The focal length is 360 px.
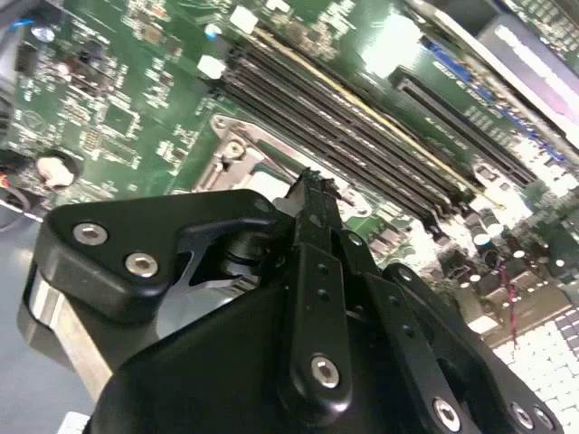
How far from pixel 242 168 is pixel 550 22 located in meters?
0.149

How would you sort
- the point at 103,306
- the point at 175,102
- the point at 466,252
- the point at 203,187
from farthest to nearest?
the point at 466,252 → the point at 203,187 → the point at 175,102 → the point at 103,306

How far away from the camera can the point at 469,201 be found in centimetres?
19.2

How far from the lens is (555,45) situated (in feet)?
0.489

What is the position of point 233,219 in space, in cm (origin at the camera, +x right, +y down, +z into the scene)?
(-1.5, 0.1, 9.9)

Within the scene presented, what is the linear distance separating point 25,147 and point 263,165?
137mm

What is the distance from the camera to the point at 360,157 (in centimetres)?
18.7

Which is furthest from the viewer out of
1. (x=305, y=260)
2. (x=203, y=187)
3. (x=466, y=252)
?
(x=466, y=252)

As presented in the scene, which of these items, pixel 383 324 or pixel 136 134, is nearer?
pixel 383 324

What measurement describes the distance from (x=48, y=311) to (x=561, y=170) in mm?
227

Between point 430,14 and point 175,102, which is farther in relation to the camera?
point 175,102

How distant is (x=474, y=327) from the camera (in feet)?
0.738

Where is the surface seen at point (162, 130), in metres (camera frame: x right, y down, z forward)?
(-0.066, -0.045, 0.189)

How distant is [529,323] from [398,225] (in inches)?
3.81

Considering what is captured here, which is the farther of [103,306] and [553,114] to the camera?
[553,114]

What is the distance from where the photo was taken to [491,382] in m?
0.082

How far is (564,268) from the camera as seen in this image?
20.3 centimetres

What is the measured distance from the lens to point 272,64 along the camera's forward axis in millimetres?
161

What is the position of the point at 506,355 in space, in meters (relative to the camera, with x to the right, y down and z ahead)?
(0.132, 0.085, 0.214)

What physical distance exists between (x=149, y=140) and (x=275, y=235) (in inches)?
4.64

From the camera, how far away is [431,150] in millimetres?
184

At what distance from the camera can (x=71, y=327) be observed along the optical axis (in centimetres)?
6.8

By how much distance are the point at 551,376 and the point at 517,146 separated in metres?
0.124
